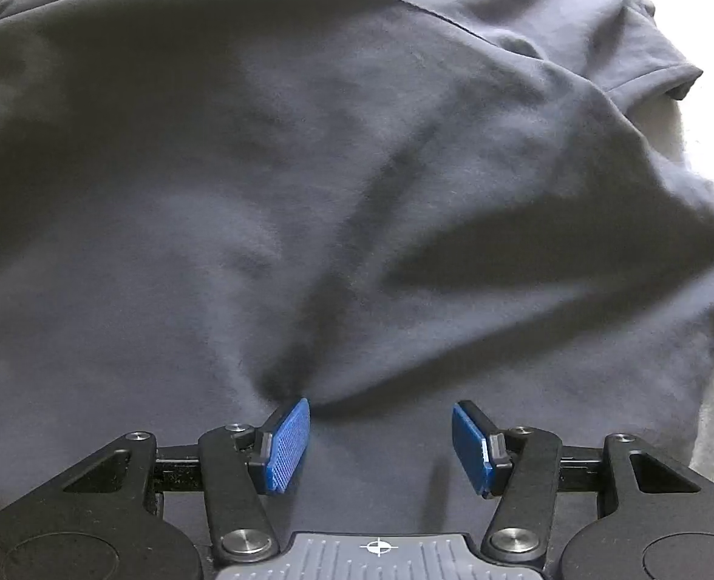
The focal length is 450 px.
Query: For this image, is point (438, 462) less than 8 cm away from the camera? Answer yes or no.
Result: no
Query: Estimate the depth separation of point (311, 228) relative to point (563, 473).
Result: 6.1 cm
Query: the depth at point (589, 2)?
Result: 19.8 cm
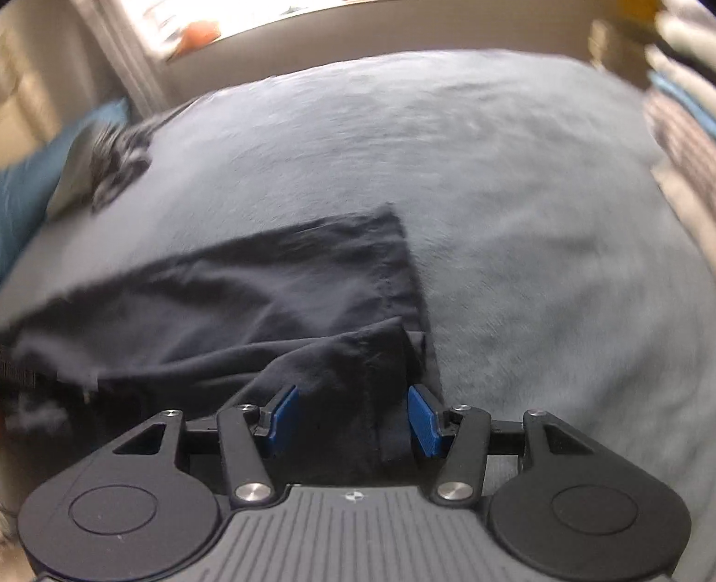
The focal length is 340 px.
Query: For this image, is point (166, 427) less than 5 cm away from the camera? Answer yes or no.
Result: no
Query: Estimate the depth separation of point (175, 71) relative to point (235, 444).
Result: 122.4 cm
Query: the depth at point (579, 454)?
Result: 6.3 cm
